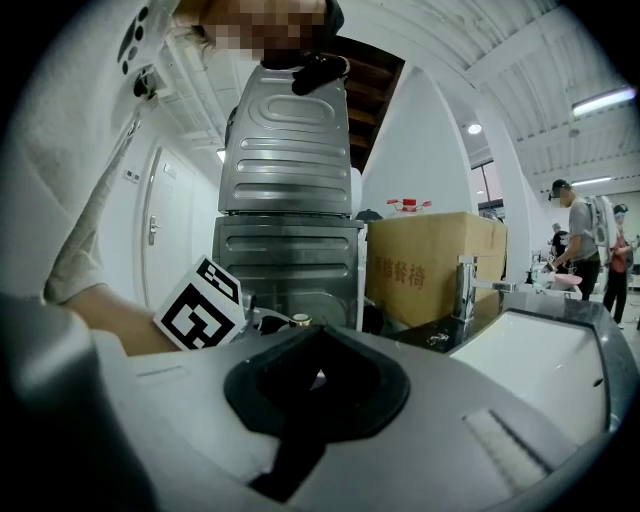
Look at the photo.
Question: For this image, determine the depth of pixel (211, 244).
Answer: 269.3 cm

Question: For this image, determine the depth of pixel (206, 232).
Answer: 247.8 cm

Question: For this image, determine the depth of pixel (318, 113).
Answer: 49.0 cm

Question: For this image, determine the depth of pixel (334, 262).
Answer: 52.2 cm

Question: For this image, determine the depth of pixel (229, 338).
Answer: 10.3 cm

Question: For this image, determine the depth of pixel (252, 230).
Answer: 45.3 cm

